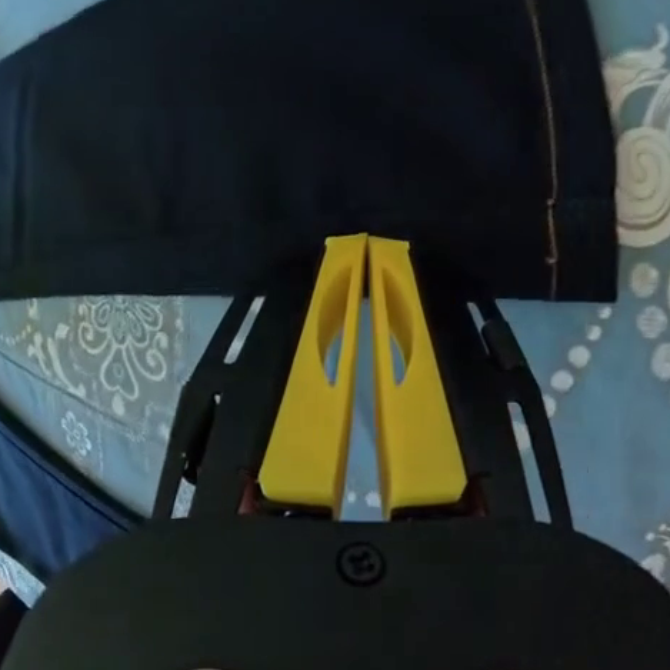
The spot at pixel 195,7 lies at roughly 0.152 m from the camera.
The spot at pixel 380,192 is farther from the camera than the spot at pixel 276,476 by 0.077 m.
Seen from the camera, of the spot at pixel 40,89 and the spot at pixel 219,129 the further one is the spot at pixel 40,89.
